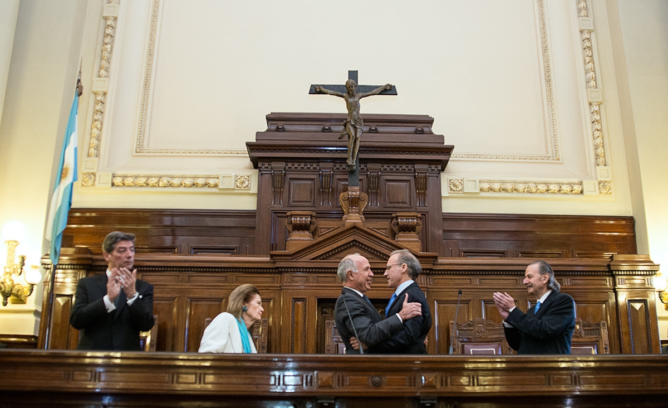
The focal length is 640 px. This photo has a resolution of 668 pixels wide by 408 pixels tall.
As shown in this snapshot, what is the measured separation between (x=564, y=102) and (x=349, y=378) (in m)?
6.67

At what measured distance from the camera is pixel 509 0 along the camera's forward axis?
30.6 ft

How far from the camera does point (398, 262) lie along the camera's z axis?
4199 millimetres

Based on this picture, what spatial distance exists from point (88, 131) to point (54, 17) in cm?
149

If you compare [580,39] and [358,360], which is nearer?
[358,360]

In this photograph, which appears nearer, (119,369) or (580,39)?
(119,369)

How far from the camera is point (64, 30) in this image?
319 inches

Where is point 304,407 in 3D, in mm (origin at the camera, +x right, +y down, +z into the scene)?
(-160, 1090, 3438)

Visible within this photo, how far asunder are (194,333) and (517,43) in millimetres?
6070

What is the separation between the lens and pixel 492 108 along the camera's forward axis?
8750 mm

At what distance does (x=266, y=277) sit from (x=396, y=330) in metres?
2.58

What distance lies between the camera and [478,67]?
29.3 ft

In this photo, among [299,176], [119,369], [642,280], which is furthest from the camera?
[299,176]

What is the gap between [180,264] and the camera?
621 centimetres

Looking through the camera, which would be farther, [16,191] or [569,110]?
[569,110]

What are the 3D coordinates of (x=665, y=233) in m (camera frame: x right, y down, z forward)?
(4.05, 0.36, 7.81)

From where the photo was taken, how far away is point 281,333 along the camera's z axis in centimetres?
588

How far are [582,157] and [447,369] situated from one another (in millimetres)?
6028

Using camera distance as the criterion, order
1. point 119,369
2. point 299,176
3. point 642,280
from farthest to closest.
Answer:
point 299,176 → point 642,280 → point 119,369

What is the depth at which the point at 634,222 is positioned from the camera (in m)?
8.12

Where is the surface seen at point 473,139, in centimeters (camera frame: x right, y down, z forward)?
(188, -87, 862)

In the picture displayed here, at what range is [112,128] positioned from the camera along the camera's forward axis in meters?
8.52

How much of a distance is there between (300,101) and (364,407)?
584 centimetres
